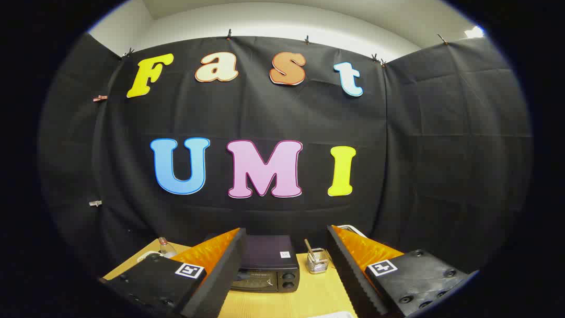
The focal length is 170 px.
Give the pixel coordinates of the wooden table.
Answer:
(283, 309)

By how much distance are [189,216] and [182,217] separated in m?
0.044

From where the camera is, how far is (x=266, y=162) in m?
0.807

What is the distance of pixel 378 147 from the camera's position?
935 millimetres

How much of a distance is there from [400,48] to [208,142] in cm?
185.2

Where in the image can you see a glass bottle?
[164,247]

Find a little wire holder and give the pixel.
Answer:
(318, 261)

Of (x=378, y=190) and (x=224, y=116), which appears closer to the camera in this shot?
(x=224, y=116)

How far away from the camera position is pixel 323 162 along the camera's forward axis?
2.825 feet

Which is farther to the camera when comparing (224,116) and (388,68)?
(388,68)

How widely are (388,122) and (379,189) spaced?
51.2 centimetres

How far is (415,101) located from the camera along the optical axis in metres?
0.773

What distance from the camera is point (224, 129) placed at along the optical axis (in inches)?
30.35

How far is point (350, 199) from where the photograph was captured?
0.893m

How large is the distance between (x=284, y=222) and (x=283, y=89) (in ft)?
2.572

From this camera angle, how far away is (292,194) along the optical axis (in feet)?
2.718

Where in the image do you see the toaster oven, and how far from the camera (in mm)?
(267, 270), 375 mm

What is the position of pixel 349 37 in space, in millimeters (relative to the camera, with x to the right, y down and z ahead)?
(512, -1081, 926)

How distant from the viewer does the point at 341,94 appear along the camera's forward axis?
88.8 centimetres

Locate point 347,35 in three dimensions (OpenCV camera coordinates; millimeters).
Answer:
(498, -1105, 923)
